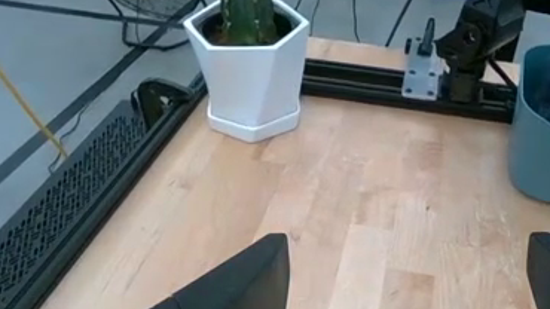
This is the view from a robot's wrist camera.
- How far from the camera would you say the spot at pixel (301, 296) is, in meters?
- 0.45 meters
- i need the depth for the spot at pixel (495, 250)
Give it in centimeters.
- 47 centimeters
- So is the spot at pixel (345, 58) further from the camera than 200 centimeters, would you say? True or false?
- False
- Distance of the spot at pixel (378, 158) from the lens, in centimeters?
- 60 centimeters
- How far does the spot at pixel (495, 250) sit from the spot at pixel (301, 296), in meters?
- 0.21 meters
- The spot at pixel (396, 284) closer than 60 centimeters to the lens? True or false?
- True
